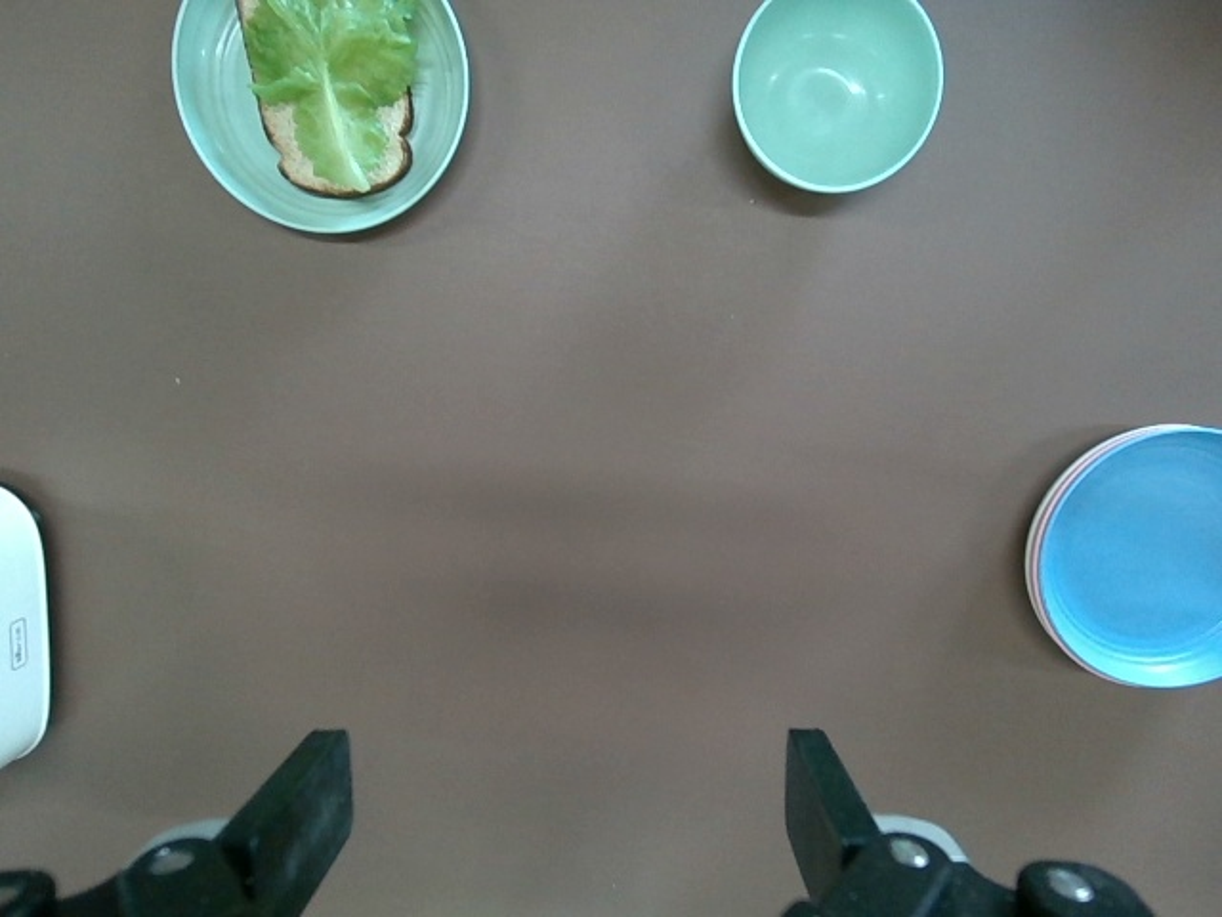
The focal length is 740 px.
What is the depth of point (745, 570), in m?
0.580
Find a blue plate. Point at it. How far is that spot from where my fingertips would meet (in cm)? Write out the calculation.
Where the fingertips would meet: at (570, 746), depth ≈ 16.4 cm
Blue plate: at (1131, 554), depth ≈ 57.3 cm
Forward = object depth - fingertip depth = 57.3 - 16.4 = 40.9 cm
Right of the fingertips ≈ 41.2 cm
Down from the fingertips ≈ 0.6 cm
Straight-line distance = √(forward² + right² + down²) = √(40.9² + 41.2² + 0.6²) = 58.1 cm
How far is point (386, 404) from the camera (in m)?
0.557
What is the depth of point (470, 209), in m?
0.533
